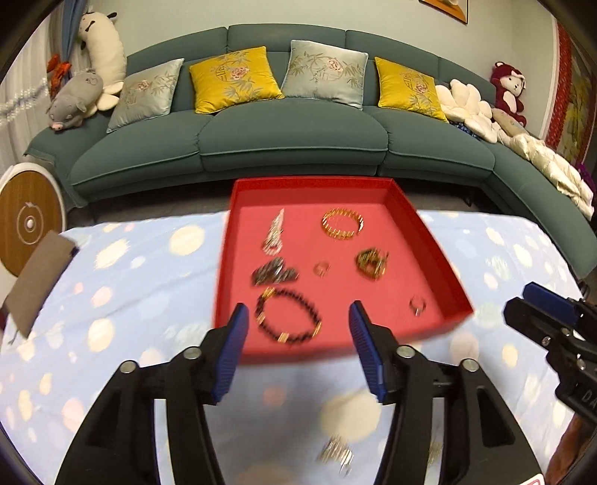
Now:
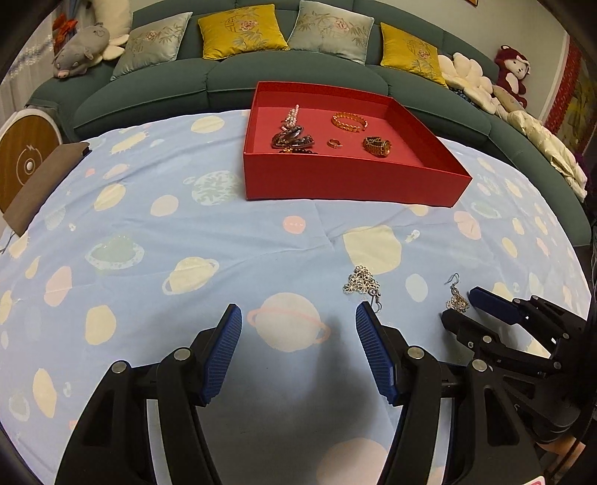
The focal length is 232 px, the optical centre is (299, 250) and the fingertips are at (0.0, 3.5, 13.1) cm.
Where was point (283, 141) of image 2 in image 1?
[264, 279]
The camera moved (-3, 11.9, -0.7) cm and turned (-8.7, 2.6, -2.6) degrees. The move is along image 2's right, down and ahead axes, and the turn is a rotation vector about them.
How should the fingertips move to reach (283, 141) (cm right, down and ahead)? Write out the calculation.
Match in image 1: (264, 279)
Lens distortion: too large to triangulate
Depth ≈ 24.8 cm
Right of the camera ≈ -1.9 cm
Down from the camera ≈ -12.8 cm
Offset = (right, down, depth) - fingertips = (-1.9, -12.8, 24.8) - (0.0, 3.5, 13.1) = (-1.9, -16.3, 11.7) cm
Is that point where the fingertips would close? no
